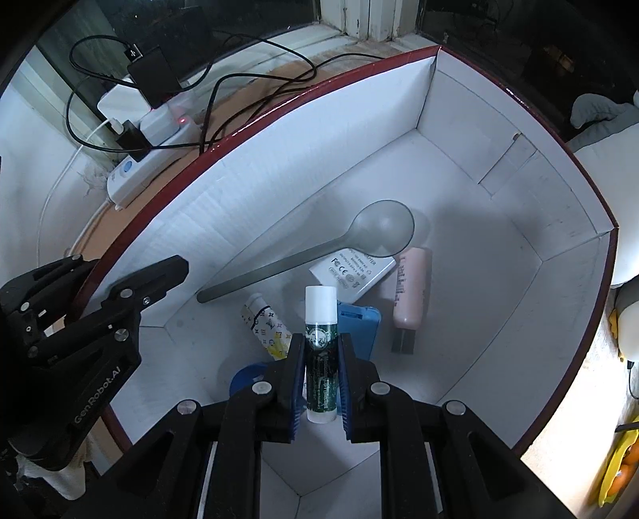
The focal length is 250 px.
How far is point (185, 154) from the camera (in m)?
0.212
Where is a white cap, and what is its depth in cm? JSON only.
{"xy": [320, 298], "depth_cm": 11.4}
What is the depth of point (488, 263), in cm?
16.8
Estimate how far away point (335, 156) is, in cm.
16.0
